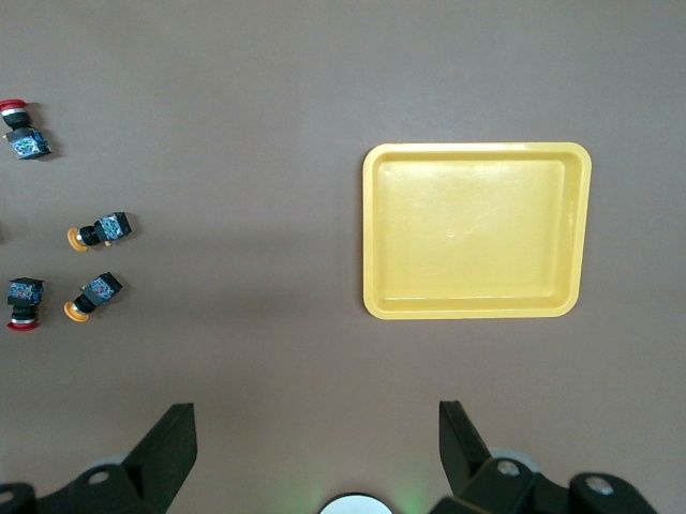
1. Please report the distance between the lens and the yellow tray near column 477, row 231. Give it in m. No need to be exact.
Roughly 0.65 metres from the viewpoint.
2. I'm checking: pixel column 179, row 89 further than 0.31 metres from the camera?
yes
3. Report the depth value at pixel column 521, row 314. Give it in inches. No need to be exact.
The depth is 26 inches.
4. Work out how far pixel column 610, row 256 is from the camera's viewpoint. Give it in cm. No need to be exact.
Depth: 65 centimetres.
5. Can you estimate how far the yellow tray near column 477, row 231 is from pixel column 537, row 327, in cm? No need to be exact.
My estimate is 19 centimetres.
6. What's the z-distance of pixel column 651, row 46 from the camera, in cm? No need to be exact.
I'd say 59 centimetres.
